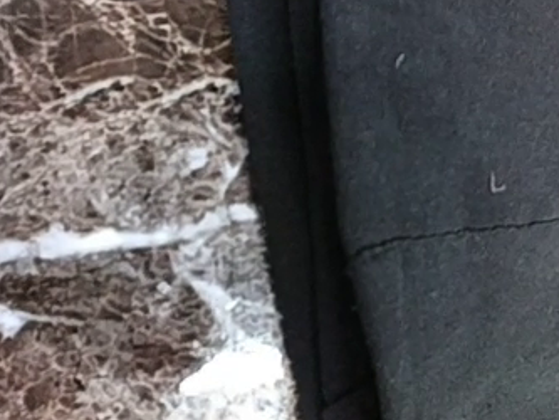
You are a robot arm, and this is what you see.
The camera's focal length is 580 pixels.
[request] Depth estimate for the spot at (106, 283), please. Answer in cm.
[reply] 11.4 centimeters.
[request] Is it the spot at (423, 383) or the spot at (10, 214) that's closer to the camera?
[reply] The spot at (10, 214) is closer.
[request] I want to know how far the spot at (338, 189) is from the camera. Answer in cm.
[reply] It's 11.5 centimeters away.
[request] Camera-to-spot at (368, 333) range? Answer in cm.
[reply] Around 11.8 centimeters.
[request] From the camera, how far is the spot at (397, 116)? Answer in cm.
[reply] Looks like 11.4 centimeters.
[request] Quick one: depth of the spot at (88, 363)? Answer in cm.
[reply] That's 11.5 centimeters.
